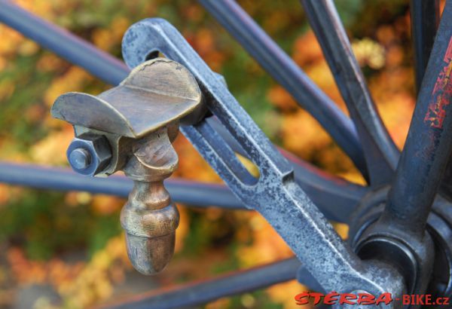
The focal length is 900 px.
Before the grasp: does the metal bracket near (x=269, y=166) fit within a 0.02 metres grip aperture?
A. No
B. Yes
A. No
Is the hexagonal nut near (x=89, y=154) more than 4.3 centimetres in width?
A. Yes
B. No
B. No
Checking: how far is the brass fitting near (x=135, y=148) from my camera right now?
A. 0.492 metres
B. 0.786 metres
A. 0.492 metres
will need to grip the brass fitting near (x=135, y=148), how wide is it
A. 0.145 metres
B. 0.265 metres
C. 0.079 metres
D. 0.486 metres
C. 0.079 metres
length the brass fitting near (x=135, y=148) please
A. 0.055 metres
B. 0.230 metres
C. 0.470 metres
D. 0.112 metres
D. 0.112 metres
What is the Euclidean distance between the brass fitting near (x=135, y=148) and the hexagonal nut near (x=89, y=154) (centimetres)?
2.8 centimetres.
